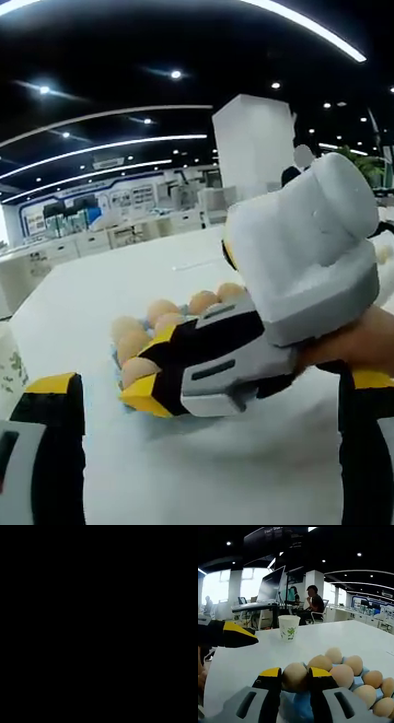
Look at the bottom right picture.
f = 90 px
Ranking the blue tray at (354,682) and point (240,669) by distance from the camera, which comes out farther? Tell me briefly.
point (240,669)
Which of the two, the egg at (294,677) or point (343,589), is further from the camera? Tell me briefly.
I think point (343,589).
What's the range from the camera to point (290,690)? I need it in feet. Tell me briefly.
About 0.3 feet from the camera.
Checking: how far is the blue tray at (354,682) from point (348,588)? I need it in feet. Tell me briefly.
~23.0 feet
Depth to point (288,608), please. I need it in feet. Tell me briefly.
6.4 feet or so.
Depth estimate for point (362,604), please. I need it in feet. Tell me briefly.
I'd say 14.1 feet.
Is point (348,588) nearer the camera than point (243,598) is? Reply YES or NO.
NO
